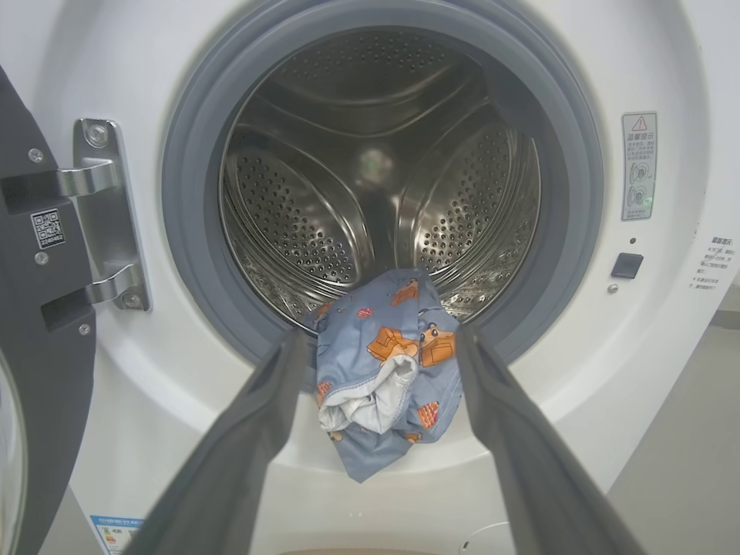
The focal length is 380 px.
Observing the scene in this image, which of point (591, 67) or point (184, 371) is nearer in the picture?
point (591, 67)

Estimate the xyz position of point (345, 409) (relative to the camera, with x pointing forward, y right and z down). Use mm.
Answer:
(298, -19, 104)

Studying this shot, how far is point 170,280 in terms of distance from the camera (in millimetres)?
298

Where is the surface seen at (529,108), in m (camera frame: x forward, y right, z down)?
(0.254, 0.113, -0.120)

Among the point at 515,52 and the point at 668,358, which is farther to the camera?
the point at 668,358

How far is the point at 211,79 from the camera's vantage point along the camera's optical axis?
0.767ft

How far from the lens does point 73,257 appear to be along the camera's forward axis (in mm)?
237

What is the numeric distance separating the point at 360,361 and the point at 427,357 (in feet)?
0.187

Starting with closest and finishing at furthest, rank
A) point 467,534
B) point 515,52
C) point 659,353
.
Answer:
point 515,52 < point 659,353 < point 467,534

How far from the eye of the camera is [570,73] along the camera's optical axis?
0.769 ft

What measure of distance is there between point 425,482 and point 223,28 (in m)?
0.428

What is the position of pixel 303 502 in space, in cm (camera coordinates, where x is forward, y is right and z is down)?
(39.9, -7.0, 23.8)

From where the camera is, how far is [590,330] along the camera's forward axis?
332 mm

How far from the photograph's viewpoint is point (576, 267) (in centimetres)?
29.9

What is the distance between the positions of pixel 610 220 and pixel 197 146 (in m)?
0.311

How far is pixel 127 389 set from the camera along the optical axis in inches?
12.79

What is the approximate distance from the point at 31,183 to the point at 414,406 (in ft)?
0.955

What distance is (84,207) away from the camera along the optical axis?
249 mm

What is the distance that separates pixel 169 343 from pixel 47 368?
0.098 meters

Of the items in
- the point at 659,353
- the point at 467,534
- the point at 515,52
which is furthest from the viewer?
the point at 467,534

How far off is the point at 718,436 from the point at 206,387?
1013mm

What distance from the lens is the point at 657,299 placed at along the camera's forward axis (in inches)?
11.95

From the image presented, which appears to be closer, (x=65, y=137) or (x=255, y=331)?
(x=65, y=137)
